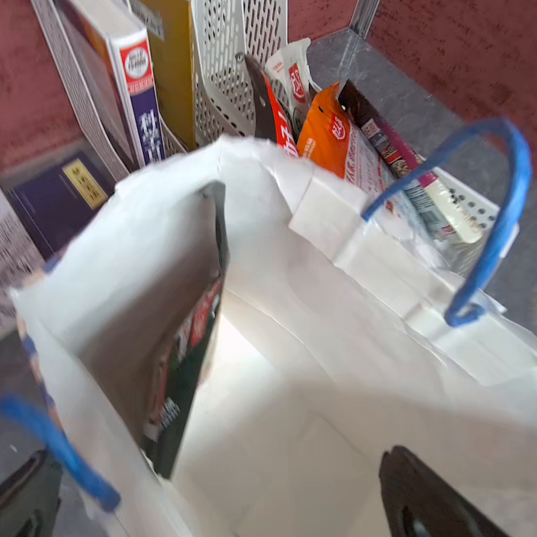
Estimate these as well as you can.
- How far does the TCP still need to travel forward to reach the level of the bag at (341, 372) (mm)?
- 191mm
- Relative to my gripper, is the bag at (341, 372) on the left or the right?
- right
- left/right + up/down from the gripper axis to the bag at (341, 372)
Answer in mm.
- 119mm to the right, 139mm down
